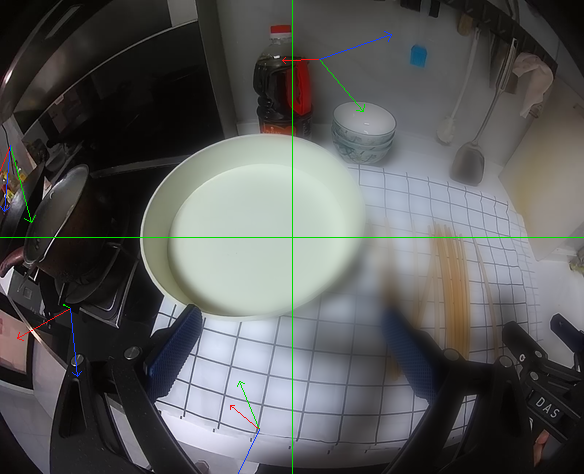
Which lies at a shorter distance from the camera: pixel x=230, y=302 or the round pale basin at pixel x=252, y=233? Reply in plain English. Out of pixel x=230, y=302 and the round pale basin at pixel x=252, y=233, closest to the camera is pixel x=230, y=302.
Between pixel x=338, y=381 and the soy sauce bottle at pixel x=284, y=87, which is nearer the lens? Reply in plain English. Of the soy sauce bottle at pixel x=284, y=87 and pixel x=338, y=381, the shallower in depth is pixel x=338, y=381.
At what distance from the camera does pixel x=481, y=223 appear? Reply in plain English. Pixel x=481, y=223 is at a depth of 33.3 cm.
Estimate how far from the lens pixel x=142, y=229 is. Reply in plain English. From the viewpoint of this photo, pixel x=142, y=229 is 24.4 cm away.
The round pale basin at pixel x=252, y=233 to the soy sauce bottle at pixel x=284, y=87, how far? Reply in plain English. The soy sauce bottle at pixel x=284, y=87 lies at a distance from the round pale basin at pixel x=252, y=233 of about 23.4 cm.
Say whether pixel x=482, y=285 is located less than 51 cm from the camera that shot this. Yes
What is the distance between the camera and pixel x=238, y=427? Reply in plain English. Pixel x=238, y=427 has a depth from the camera of 19.3 cm.
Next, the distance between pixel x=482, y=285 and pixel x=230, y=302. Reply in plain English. The distance of pixel x=482, y=285 from pixel x=230, y=302 is about 39.8 cm.
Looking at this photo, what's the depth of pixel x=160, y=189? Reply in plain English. The picture puts pixel x=160, y=189 at a depth of 28.4 cm.
